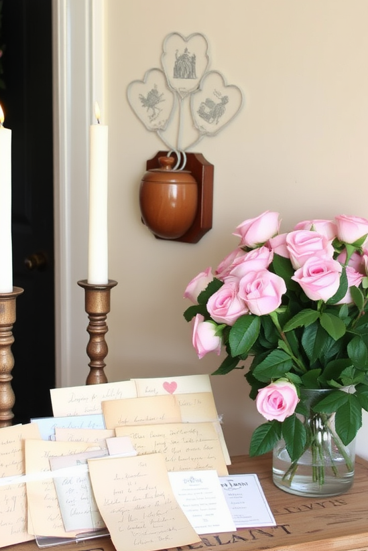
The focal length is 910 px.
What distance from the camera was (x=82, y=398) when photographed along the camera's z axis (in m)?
1.39

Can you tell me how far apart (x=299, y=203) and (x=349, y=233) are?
1.00 ft

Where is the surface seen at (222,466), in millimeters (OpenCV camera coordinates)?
(61, 301, 1434)

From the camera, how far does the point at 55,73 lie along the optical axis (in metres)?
2.45

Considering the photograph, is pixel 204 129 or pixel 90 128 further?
pixel 204 129

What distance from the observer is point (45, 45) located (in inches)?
105

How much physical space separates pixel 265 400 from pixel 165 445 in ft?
0.58

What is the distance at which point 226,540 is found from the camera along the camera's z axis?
4.30ft

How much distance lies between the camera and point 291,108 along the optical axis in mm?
1721

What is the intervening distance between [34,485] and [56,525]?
65 mm

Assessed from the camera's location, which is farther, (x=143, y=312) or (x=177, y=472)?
(x=143, y=312)

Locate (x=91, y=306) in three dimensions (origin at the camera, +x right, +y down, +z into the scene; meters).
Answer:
(-0.15, 0.05, 1.47)

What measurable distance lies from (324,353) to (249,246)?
0.22m

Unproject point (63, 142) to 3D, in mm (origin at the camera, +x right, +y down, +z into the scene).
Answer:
(-260, -286, 1966)

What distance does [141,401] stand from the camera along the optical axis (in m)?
1.42

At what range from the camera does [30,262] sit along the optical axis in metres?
2.66

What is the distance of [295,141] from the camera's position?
1726 mm

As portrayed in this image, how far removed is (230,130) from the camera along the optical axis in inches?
70.4

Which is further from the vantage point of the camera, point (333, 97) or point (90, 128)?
point (333, 97)

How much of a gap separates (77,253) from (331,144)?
618mm

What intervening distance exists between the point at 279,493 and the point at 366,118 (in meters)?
0.68
